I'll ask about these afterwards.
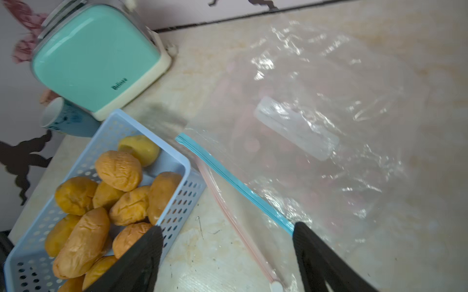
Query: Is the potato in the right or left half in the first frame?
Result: Left
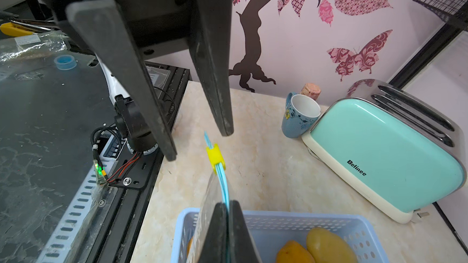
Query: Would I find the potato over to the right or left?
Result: Right
